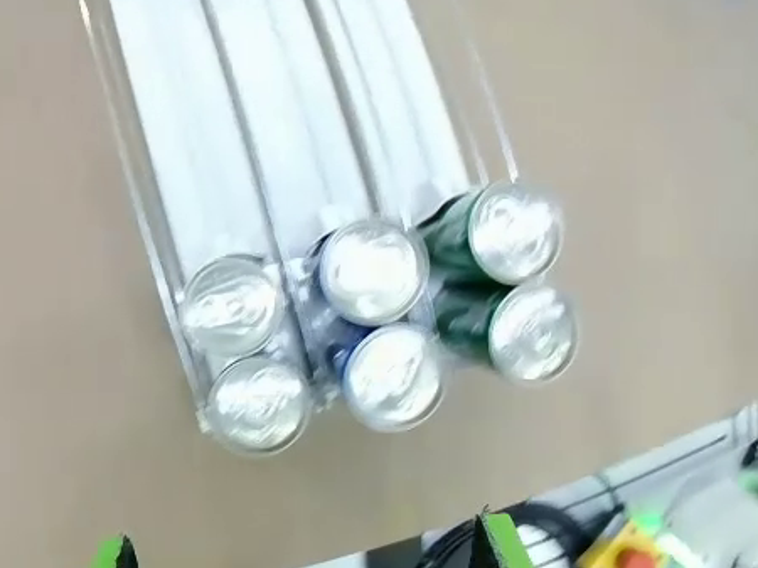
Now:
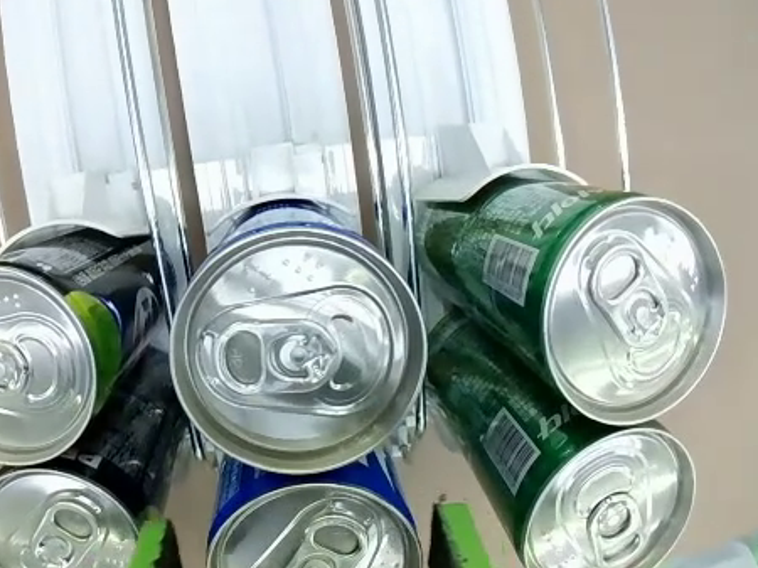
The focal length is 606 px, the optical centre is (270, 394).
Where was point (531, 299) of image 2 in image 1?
[464, 240]
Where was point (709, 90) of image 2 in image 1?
[581, 126]
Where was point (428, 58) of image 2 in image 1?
[403, 146]
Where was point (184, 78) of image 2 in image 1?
[266, 176]
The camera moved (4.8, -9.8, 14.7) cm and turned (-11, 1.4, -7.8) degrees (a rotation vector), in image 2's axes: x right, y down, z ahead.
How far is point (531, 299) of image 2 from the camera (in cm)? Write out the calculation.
In image 1: (464, 240)
Lens distortion: too large to triangulate
Depth by eye ≈ 12.1 cm
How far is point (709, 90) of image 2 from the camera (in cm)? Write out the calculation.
In image 1: (581, 126)
Lens distortion: too large to triangulate
Depth by eye ≈ 21.5 cm
